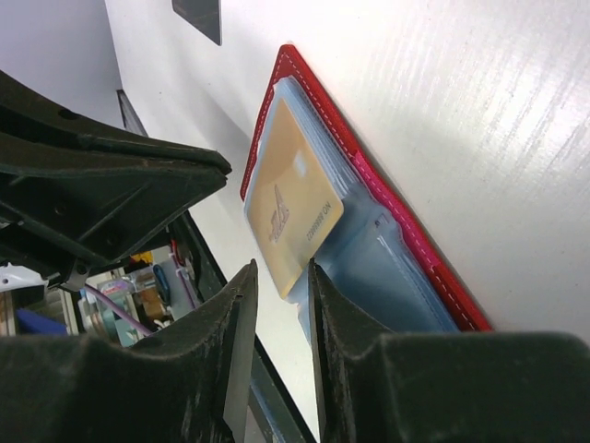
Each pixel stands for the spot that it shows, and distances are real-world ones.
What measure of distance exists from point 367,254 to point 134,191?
4.86 inches

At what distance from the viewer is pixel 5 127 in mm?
163

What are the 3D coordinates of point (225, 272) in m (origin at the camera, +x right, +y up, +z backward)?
(-0.067, -0.046, -0.336)

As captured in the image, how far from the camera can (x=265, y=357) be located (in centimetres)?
32.0

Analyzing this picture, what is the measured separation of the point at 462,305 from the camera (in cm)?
10.0

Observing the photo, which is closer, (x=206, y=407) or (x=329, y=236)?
(x=206, y=407)

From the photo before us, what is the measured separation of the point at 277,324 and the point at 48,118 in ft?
0.585

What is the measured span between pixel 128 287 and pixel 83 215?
860 millimetres

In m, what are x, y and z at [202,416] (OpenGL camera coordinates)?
(-0.017, -0.035, -0.064)

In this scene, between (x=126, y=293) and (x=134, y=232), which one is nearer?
(x=134, y=232)

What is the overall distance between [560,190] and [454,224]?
0.092 feet

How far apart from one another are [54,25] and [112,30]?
0.338 ft

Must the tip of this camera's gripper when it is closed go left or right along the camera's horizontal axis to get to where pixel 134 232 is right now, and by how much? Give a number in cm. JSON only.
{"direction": "left", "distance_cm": 8.4}

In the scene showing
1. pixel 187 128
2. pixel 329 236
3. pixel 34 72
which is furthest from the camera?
pixel 34 72

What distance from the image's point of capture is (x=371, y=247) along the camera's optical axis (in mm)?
119

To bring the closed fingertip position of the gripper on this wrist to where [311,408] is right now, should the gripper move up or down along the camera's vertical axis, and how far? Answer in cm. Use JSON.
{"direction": "down", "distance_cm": 10.5}

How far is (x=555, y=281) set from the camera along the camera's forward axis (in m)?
0.079

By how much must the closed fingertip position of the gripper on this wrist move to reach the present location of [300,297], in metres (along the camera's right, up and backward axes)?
(0.007, -0.015, -0.020)

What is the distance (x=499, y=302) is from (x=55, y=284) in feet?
0.655

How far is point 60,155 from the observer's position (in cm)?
16.1

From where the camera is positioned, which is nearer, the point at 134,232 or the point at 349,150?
the point at 349,150

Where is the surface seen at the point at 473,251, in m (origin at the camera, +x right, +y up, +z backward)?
(0.047, -0.007, -0.095)

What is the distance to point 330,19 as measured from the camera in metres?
0.117

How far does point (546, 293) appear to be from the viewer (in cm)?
8.1

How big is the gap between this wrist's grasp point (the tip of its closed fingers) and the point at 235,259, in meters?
0.151

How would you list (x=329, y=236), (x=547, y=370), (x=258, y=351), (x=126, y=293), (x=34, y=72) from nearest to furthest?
(x=547, y=370)
(x=329, y=236)
(x=258, y=351)
(x=34, y=72)
(x=126, y=293)

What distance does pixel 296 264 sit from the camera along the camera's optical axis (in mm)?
156
